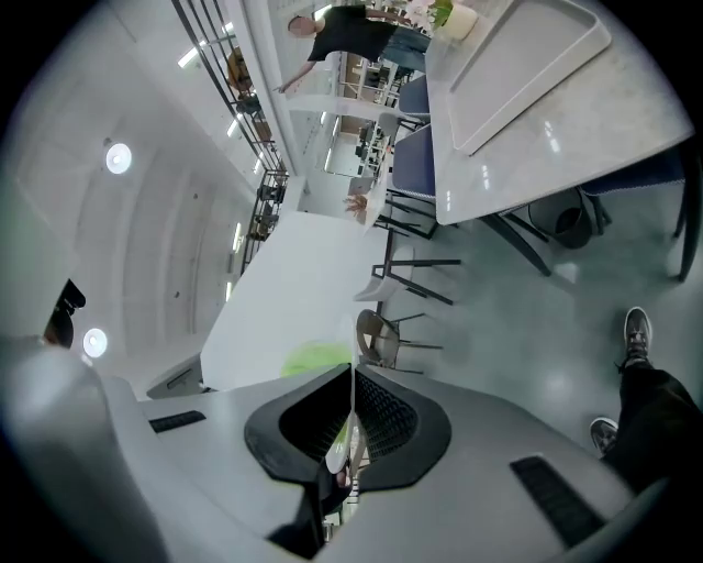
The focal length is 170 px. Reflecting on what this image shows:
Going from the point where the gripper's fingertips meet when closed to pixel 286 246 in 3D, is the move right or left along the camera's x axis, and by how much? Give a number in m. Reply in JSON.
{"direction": "left", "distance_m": 1.169}

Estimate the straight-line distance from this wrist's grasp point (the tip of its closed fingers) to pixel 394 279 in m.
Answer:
1.10

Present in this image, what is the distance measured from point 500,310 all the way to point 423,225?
1.35 meters

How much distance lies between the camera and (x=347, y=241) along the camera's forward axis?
282.3 cm

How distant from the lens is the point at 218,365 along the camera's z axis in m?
2.60

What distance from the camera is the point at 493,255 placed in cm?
88.8

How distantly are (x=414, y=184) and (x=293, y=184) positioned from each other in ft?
15.41

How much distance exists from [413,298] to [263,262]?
8.316ft

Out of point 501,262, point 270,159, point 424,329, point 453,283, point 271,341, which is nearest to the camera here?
point 501,262

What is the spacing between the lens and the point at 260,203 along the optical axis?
14.120 feet

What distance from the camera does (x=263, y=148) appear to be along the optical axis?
10.643ft

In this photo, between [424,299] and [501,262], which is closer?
[501,262]

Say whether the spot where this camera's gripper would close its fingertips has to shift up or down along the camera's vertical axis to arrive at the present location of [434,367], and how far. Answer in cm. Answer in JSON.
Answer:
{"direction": "down", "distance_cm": 70.1}

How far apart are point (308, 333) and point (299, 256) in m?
1.33

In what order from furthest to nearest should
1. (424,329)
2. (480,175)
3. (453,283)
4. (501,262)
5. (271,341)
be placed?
(271,341)
(424,329)
(453,283)
(501,262)
(480,175)

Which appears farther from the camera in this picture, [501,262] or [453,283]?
[453,283]

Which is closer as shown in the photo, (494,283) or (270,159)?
(494,283)

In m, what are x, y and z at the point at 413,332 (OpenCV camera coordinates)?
(0.702, 0.556, 1.814)

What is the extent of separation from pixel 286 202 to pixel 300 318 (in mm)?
3211

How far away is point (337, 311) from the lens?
273.9cm

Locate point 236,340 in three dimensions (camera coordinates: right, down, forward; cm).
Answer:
(-217.3, 104.2, 264.6)

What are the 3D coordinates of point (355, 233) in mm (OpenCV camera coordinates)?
(44, -899, 2845)

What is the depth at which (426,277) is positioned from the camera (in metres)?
1.71

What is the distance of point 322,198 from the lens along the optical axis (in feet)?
15.39

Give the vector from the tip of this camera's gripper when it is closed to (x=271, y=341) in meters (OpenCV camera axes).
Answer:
(-1.422, 0.950, 2.567)

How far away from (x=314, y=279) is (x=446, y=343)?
215.3 centimetres

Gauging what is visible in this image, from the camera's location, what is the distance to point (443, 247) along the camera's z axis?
1472mm
